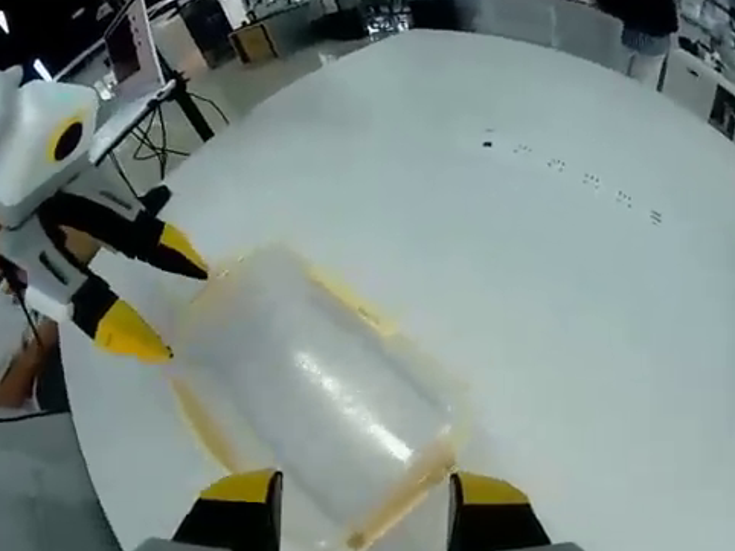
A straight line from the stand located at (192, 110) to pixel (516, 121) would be 74.6 centimeters long.
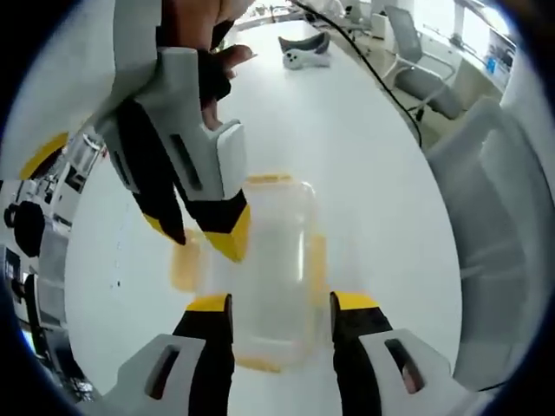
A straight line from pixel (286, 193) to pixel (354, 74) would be 40.2 centimeters long.
